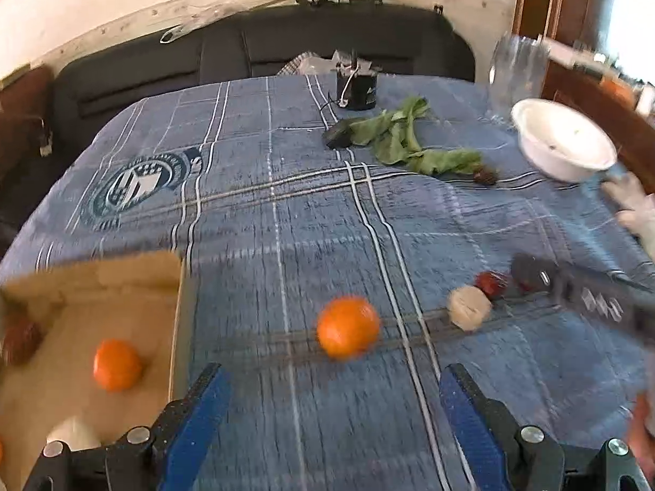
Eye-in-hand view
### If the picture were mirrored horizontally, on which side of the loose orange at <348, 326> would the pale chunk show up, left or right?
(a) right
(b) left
(b) left

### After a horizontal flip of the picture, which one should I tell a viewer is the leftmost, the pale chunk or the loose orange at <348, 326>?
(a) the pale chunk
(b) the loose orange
(a) the pale chunk

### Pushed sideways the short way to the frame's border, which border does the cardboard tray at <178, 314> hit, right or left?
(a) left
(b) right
(a) left

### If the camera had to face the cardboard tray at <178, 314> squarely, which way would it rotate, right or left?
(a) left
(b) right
(a) left

